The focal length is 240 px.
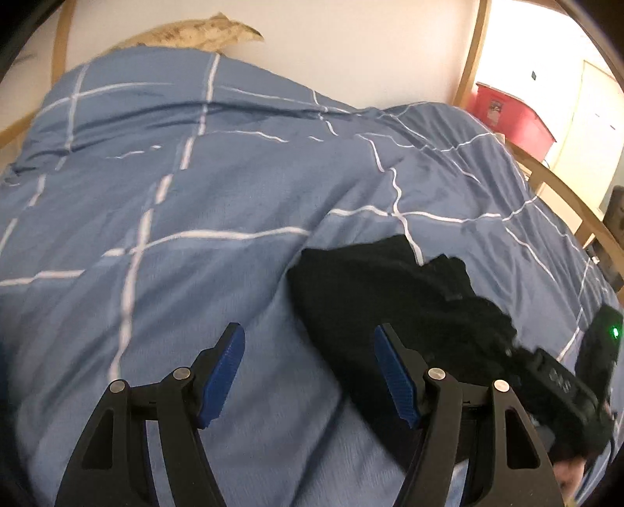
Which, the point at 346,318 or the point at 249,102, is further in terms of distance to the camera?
the point at 249,102

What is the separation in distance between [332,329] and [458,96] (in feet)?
4.31

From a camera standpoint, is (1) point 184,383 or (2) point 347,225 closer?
(1) point 184,383

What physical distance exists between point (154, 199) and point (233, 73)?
45.6 cm

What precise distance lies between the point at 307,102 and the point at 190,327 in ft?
2.20

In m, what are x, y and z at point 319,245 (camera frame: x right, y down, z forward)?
(0.010, -0.019, 0.232)

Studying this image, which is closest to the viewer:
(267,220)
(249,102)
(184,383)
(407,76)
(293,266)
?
(184,383)

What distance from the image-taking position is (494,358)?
139mm

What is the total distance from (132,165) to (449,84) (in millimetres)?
1305

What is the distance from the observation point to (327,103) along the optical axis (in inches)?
25.21

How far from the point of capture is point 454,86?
778 mm

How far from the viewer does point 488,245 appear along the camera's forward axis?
1.034 feet

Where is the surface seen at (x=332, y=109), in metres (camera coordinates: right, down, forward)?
(0.072, -0.471, 0.614)

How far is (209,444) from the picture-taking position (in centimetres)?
11.3

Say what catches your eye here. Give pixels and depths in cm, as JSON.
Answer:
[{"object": "blue checked duvet", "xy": [195, 187], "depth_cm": 22.9}]

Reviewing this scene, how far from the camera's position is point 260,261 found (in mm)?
211

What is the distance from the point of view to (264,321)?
0.18 meters

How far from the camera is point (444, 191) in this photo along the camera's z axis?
39.2cm
